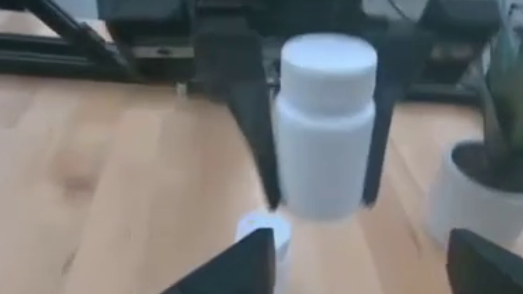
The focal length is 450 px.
### The white cap at (329, 59) width?
34 mm or so.

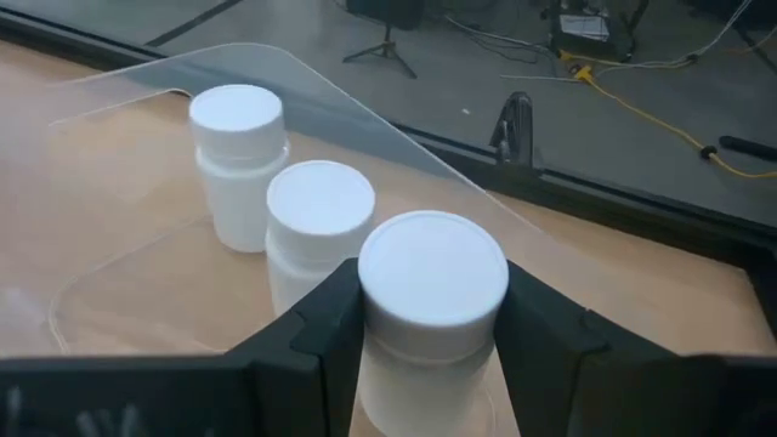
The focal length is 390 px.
### The round cap at (432, 262) width?
32 mm or so.

